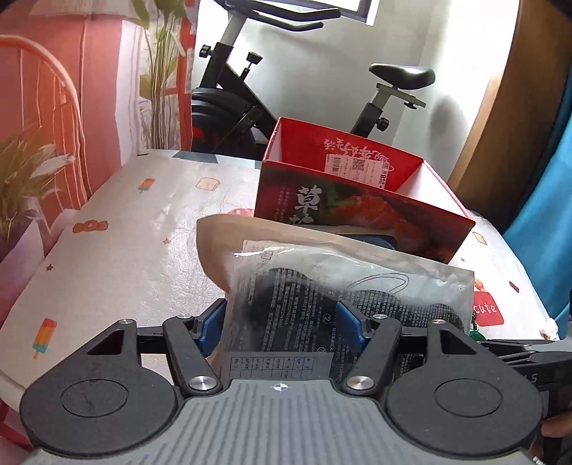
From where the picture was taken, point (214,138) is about 92.6 cm away.
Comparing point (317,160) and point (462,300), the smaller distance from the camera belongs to point (462,300).
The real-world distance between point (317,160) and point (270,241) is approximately 40.7 cm.
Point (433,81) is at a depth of 68.8 cm.
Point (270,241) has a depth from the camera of 13.3 cm.
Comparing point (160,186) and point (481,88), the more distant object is point (481,88).
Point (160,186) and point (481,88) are 92.3 cm apart.
